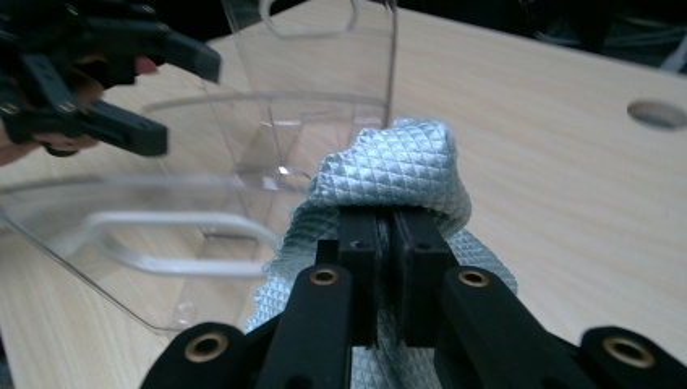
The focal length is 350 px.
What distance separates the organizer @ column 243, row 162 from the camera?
0.346 meters
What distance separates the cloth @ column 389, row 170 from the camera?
0.093 meters
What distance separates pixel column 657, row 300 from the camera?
0.215 meters
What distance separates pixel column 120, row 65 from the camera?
0.242 meters
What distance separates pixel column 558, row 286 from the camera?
0.228 meters
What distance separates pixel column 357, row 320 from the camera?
0.078 meters
